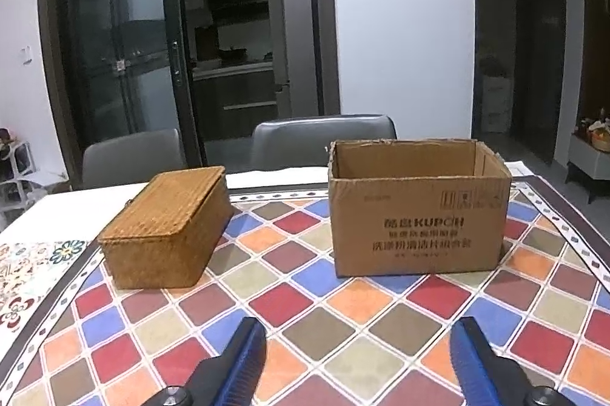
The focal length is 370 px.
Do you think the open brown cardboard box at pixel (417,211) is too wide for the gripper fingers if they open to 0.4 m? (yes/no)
no

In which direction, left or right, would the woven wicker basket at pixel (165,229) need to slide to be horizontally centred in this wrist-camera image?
right

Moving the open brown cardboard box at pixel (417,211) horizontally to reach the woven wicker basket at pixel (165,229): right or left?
left

